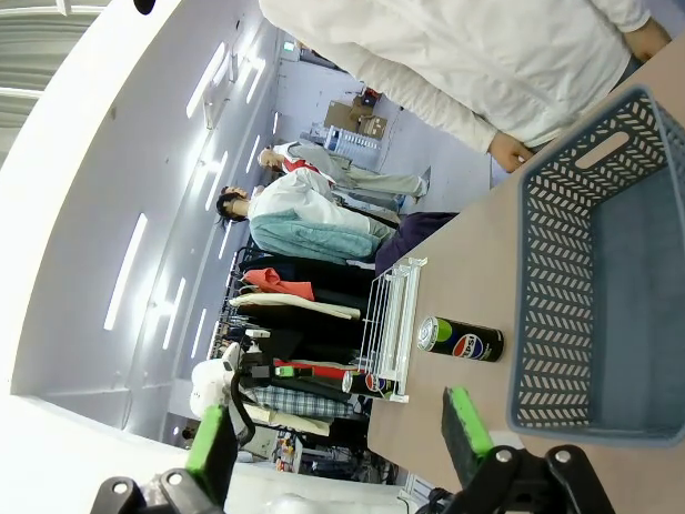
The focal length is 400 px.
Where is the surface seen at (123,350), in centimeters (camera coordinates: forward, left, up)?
(337.7, 209.1, -87.9)

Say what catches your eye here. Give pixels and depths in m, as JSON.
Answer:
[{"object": "brown table", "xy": [480, 269], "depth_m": 0.751}, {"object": "white dispenser", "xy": [392, 313], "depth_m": 1.160}, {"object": "grey lattice basket", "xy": [547, 324], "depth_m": 0.416}, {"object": "black can", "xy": [460, 338], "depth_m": 0.593}]

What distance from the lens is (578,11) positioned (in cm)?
46.4

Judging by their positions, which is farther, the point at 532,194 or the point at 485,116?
the point at 485,116

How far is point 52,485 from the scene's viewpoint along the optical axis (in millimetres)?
1138

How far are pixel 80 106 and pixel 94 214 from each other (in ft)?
2.778

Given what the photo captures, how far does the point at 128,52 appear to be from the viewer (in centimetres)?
252.9

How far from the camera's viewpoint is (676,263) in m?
0.319

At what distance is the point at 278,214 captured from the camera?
2.223 m

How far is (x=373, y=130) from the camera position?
548.3 centimetres

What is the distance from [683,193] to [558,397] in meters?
0.266

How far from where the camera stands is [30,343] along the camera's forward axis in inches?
82.52

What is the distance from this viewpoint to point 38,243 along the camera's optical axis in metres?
2.073

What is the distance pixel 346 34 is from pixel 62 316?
287.8 cm

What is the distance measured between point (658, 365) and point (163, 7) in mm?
3799

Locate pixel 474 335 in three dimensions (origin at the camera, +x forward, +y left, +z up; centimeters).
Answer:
(60.1, -20.8, -12.3)

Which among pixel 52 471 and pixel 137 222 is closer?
pixel 52 471

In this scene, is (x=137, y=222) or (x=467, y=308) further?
(x=137, y=222)
